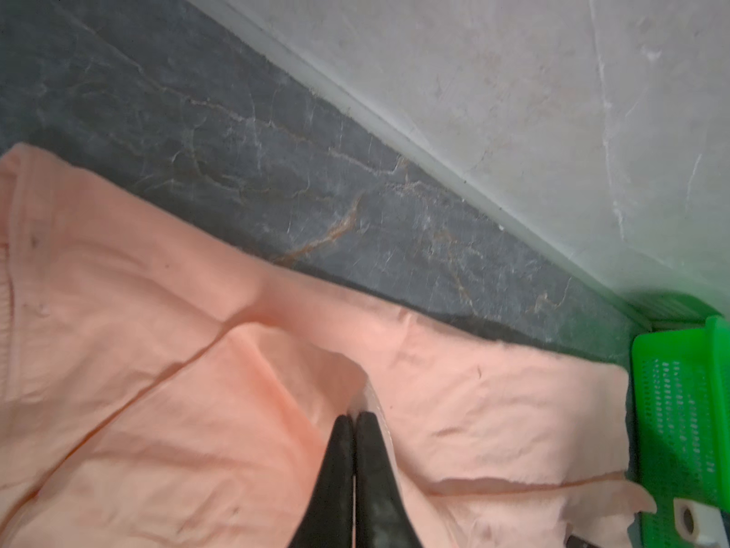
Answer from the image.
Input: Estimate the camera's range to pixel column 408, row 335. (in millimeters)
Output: Estimated at 227 millimeters.
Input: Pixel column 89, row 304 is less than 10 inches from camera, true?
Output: yes
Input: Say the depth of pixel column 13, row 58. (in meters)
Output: Looks like 0.120 meters.
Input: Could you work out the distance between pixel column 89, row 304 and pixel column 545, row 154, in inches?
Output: 12.6 inches or so.
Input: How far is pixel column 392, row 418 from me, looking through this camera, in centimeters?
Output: It's 22.2 centimeters away.
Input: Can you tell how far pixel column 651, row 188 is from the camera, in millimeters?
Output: Pixel column 651, row 188 sits about 278 millimeters away.
